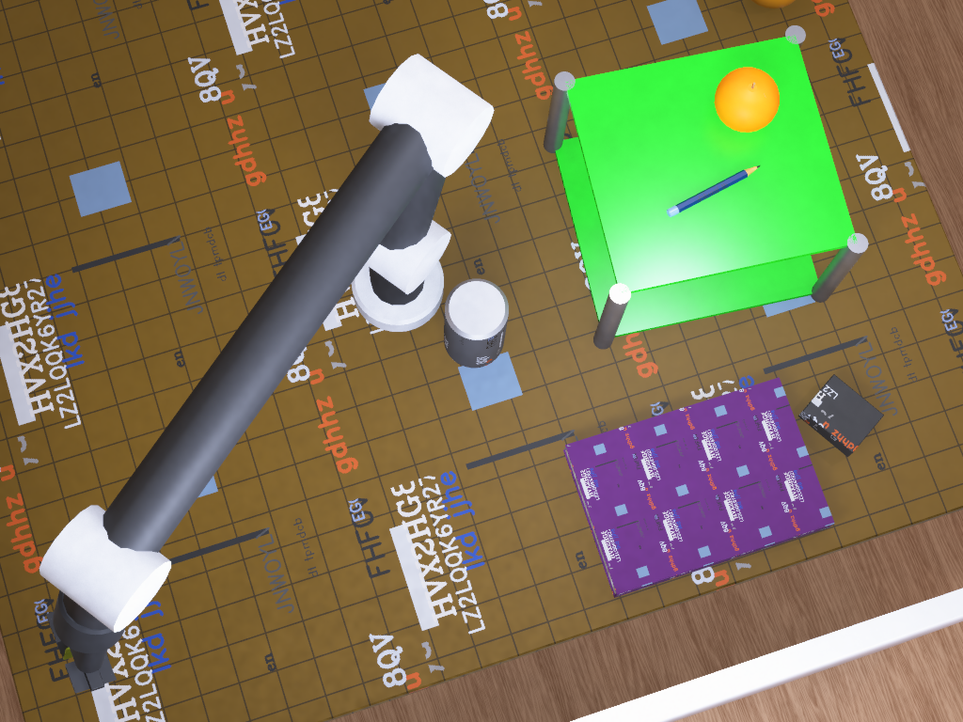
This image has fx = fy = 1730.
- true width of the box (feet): 0.2
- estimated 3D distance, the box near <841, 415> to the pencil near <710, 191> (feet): 1.0
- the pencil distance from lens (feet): 5.7
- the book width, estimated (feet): 0.5
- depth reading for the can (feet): 5.8
